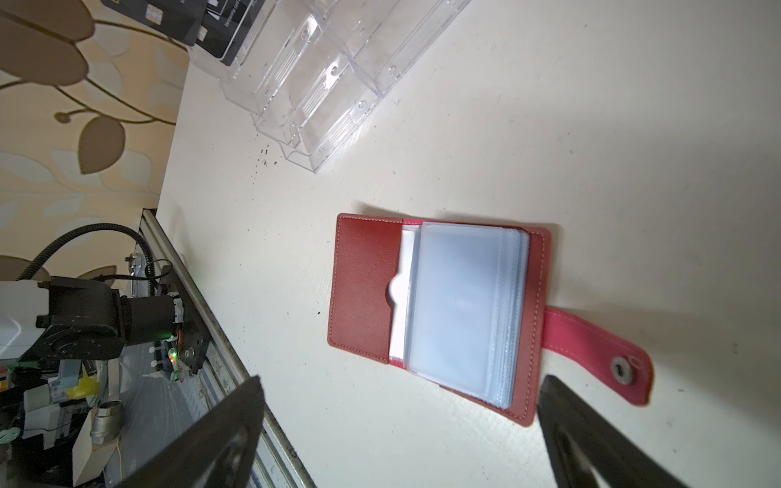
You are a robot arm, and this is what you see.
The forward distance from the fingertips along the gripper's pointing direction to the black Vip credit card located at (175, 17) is 21.0 cm.
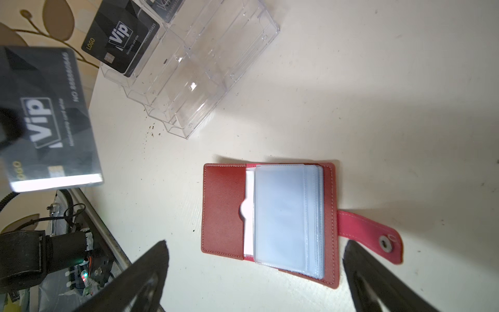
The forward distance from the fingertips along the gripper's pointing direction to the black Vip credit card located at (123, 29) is 20.1 cm.
